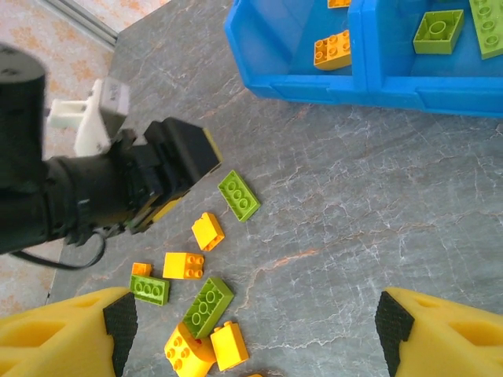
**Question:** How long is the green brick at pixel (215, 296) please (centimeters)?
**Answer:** 6.9 cm

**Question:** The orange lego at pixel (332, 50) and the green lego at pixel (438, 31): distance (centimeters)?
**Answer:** 10.3 cm

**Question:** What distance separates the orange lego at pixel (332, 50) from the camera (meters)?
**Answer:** 0.343 m

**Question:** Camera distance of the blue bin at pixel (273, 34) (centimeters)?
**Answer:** 36.5 cm

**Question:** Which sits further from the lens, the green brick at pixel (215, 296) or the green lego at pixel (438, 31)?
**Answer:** the green brick

